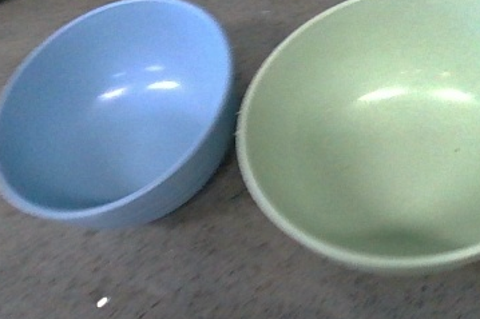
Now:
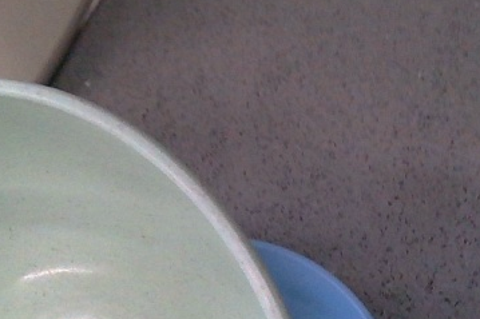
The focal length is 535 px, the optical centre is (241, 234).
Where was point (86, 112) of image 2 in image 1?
moved
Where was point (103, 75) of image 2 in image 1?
out of view
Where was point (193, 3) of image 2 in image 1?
out of view
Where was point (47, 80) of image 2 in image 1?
out of view
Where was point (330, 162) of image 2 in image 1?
out of view
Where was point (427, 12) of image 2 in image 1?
out of view
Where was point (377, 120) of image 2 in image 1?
out of view
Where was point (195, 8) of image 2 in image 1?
out of view
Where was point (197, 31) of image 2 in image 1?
out of view
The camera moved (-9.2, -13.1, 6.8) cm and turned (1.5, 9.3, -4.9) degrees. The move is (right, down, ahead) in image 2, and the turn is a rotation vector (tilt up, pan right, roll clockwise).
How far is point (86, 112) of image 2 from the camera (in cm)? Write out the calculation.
Match in image 1: it moved, so can't triangulate
Depth: about 8.0 cm
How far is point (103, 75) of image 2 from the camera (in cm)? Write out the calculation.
Match in image 1: out of view, so can't triangulate
Depth: about 34.4 cm
